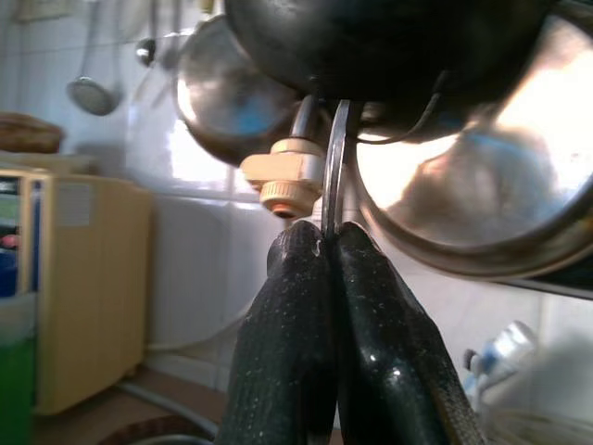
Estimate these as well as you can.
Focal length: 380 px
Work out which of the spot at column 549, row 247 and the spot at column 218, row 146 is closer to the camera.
the spot at column 549, row 247
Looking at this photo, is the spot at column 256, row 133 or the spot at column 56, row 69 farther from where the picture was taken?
the spot at column 56, row 69
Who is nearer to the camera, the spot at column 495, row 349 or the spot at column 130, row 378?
the spot at column 495, row 349
